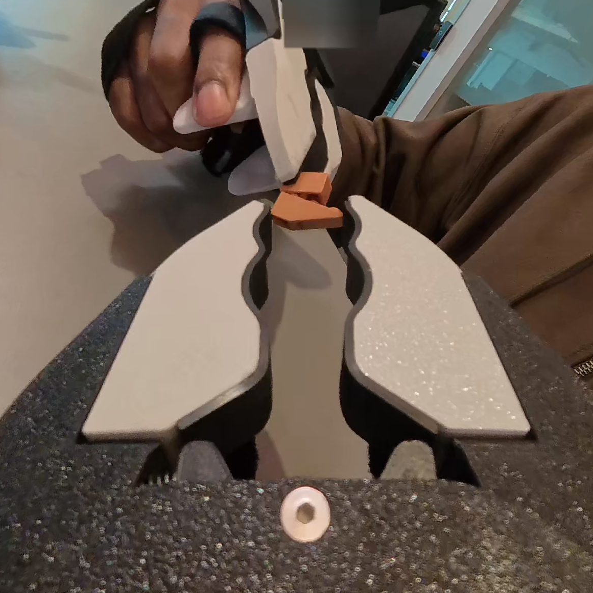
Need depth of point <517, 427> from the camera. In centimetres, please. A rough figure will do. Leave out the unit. 7
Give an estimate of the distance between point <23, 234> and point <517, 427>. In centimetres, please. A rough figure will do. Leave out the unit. 22
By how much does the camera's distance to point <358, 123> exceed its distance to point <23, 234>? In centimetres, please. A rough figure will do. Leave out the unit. 20
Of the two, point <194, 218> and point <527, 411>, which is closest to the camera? point <527, 411>
